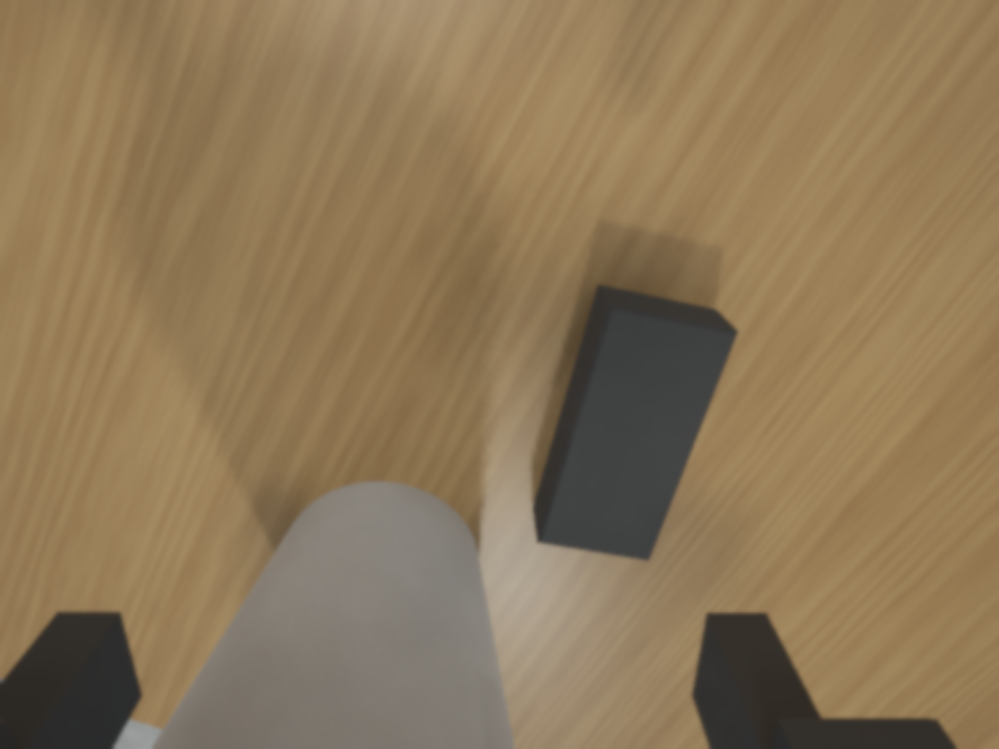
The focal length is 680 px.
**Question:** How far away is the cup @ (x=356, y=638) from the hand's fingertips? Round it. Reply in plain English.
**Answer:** The Euclidean distance from the gripper fingertips to the cup @ (x=356, y=638) is 0.03 meters.

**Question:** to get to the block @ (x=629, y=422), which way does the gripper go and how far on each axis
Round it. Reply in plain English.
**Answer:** Seen from the gripper's frame, the fingertips reach the block @ (x=629, y=422) by moving 0.05 meters to the right, 0.00 meters up and 0.07 meters forward.

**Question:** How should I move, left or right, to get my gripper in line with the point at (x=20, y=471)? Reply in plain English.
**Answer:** Relative to my fingers, the point at (x=20, y=471) is on my left.

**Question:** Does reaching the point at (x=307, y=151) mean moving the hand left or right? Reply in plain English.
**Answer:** The point at (x=307, y=151) lies to the gripper's left.

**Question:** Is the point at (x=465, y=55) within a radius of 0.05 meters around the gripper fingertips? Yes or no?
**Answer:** No.

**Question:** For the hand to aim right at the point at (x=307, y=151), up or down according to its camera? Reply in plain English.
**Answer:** To face the point at (x=307, y=151) head-on, the arm should shift in its camera frame up.

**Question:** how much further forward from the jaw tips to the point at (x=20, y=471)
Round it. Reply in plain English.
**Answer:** For the fingertips to be even with the point at (x=20, y=471), the arm must advance 0.09 meters.

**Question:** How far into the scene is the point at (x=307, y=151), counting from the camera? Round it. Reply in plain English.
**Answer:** The distance from the camera to the point at (x=307, y=151) is 0.16 meters.

